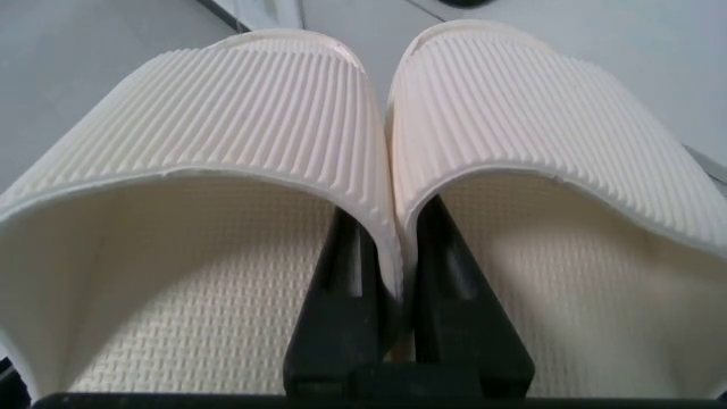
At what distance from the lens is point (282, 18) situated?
120.3 centimetres

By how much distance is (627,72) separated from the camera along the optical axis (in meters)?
0.315
